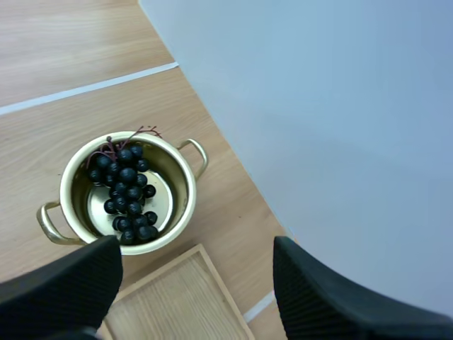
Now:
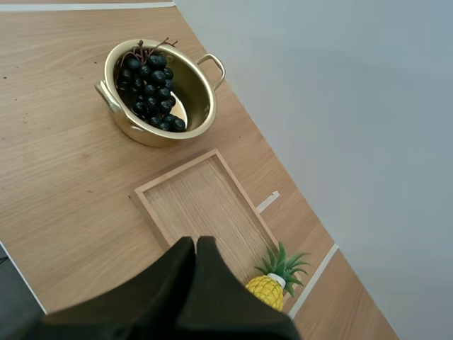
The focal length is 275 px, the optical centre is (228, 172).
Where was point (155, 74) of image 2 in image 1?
[123, 172]
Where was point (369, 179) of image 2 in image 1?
[398, 296]
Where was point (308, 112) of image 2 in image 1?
[316, 198]
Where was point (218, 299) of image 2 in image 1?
on the gripper
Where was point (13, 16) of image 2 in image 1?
[0, 120]
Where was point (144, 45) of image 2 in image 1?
[113, 140]
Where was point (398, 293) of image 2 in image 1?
out of view
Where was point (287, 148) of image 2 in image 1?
[298, 231]
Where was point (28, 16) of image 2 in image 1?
[15, 116]
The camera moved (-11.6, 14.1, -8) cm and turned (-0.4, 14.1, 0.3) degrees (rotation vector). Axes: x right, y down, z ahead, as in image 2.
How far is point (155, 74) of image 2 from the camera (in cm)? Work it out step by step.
In image 1: (123, 172)
Lens distortion: small
Without the rotation = (123, 172) rotated by (0.4, -14.1, -0.3) degrees = (35, 171)
Parallax in x = 35 - 155 = -120 px
Pixels from centre = 35 - 228 = -193 px
Depth = (focal length · move right - pixels from centre · move ahead) / parallax = (275 · (-11.6) - (-193) · (-8)) / (-120) = (-3190 - 1544) / (-120) = -4734 / (-120) = 39.5 cm
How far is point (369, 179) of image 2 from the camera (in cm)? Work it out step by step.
In image 1: (398, 296)
Lens distortion: small
Without the rotation = (398, 296) rotated by (0.4, -14.1, -0.3) degrees = (316, 280)
Parallax in y = 280 - 179 = 101 px
Pixels from centre = 280 - 172 = 108 px
Depth = (focal length · move down - pixels from centre · move ahead) / parallax = (275 · 14.1 - 108 · (-8)) / 101 = (3877.5 - (-864)) / 101 = 4741.5 / 101 = 46.9 cm
